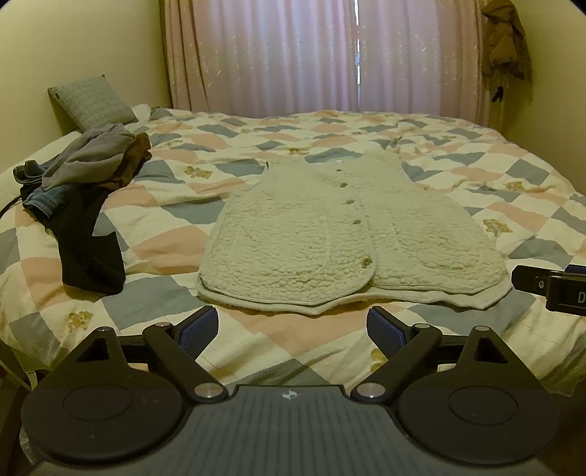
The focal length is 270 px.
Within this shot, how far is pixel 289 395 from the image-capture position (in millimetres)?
60

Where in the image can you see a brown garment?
(505, 40)

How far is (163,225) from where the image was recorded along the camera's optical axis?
0.505 metres

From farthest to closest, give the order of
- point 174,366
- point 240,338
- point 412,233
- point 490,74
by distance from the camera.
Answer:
1. point 490,74
2. point 412,233
3. point 240,338
4. point 174,366

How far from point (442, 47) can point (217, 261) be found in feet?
7.399

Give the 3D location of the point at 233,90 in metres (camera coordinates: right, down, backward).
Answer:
(-0.449, -1.217, -1.835)

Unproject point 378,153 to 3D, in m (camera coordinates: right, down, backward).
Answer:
(0.243, -0.268, -0.718)

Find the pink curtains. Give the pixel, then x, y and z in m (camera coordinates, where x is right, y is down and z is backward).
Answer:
(311,55), at (0.145, -1.407, -1.641)

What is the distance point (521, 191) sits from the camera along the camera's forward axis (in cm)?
59.5

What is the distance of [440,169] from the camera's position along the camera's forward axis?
0.711 m

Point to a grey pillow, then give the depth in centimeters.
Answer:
(92, 99), 91.5 centimeters

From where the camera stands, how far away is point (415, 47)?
1.482m

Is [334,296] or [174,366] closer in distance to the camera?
[174,366]

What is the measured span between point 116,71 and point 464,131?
203.6 centimetres

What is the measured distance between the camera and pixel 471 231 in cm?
40.9

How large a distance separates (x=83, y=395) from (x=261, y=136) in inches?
44.60

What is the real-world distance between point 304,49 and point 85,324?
6.782 feet

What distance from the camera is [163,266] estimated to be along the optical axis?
429 millimetres

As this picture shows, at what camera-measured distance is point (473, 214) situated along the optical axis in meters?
0.473

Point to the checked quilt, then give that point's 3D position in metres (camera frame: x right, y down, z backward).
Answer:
[154,297], at (-0.200, 0.070, -0.362)

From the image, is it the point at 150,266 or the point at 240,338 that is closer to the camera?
the point at 240,338
